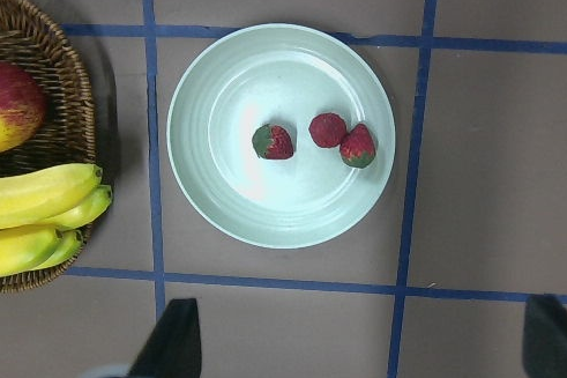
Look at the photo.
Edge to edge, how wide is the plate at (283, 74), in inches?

7.7

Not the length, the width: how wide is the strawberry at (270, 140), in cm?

3.3

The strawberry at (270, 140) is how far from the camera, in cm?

45.2

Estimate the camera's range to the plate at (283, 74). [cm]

46.3

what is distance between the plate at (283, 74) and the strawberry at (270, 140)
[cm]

5.9

